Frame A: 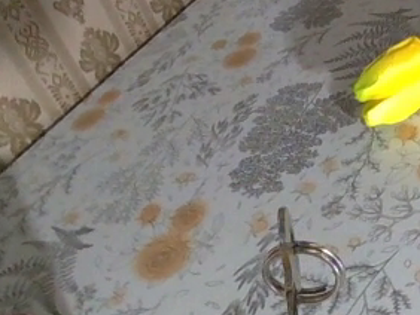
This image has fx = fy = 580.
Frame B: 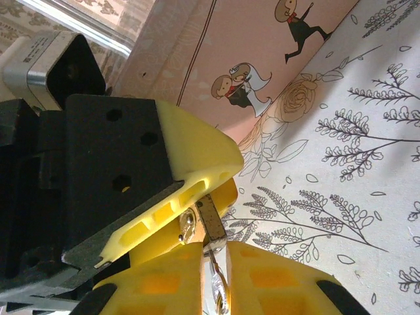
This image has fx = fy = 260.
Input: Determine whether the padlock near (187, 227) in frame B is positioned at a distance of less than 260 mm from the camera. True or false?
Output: true
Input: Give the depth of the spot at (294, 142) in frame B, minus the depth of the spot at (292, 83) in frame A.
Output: -435 mm
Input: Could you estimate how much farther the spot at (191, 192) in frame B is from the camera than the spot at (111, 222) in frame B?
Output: 21 mm
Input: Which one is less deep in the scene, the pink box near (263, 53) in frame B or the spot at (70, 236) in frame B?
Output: the spot at (70, 236) in frame B
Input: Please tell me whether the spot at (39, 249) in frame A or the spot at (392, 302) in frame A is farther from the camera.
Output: the spot at (39, 249) in frame A
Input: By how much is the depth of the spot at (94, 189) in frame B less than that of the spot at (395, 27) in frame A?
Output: 505 mm
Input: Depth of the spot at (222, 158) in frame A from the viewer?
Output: 516 mm
